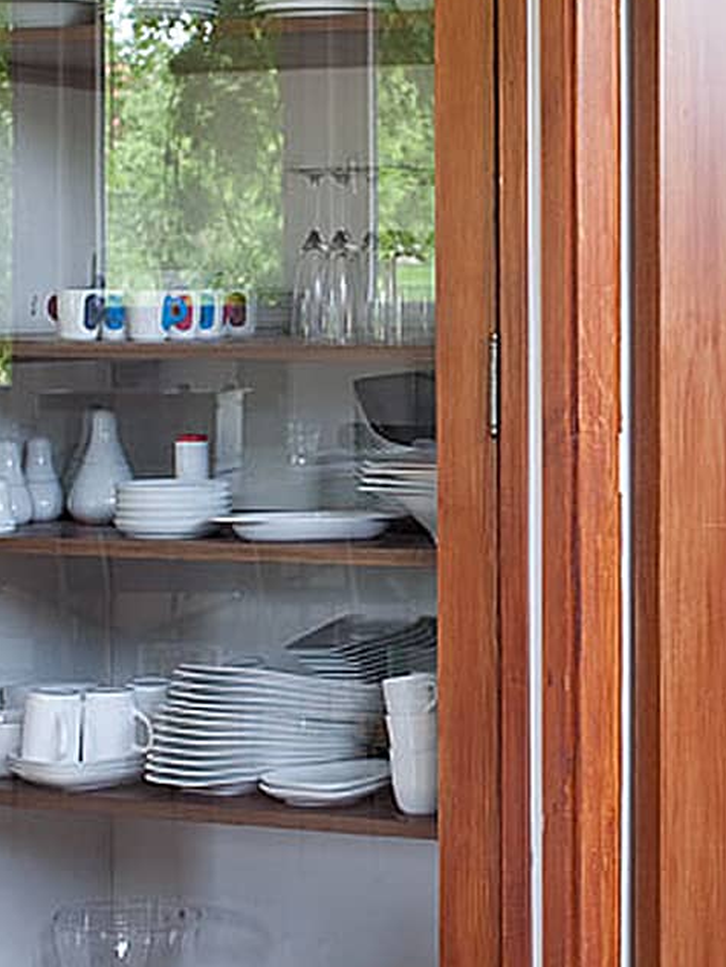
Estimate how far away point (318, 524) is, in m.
3.068
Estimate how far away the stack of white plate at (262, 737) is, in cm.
314.6
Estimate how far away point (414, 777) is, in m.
3.004
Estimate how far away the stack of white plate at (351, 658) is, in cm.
305.5
